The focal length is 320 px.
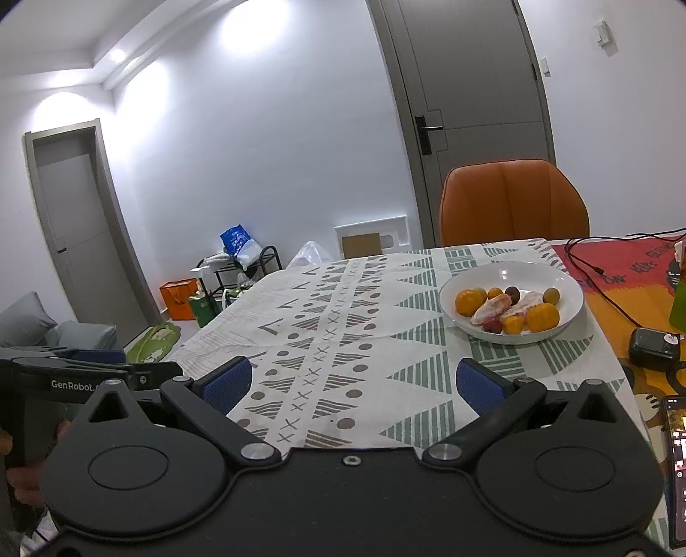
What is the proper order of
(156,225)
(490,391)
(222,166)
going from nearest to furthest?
(490,391) → (222,166) → (156,225)

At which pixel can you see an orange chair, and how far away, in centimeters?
[512,202], 87.7 centimeters

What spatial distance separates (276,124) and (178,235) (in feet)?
4.199

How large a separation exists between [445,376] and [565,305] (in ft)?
0.649

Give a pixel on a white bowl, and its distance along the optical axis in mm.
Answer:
(562, 279), 397 mm

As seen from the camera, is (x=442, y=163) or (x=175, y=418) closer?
(x=175, y=418)

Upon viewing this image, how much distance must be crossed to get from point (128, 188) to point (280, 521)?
3174mm

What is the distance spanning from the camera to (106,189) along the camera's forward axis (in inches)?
82.38

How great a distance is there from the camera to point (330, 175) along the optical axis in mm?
1920

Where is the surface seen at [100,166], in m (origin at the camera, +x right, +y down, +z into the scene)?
(-2.197, -1.024, 2.011)

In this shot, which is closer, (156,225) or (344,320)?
(344,320)

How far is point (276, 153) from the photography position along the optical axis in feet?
6.362

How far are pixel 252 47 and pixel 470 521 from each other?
238.5cm

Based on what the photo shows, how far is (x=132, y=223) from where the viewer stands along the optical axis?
7.783 ft

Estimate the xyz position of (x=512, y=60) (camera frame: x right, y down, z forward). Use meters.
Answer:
(0.919, -1.284, 1.336)

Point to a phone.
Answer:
[678, 467]

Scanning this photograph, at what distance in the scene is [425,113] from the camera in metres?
1.618

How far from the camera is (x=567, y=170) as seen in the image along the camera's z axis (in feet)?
4.504

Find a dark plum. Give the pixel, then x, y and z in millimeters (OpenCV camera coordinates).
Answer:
[512, 294], at (230, 15, 419)

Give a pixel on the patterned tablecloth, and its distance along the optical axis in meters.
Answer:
(343,326), 0.497 meters

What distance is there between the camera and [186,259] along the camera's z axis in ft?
8.121

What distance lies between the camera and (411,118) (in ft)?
5.414
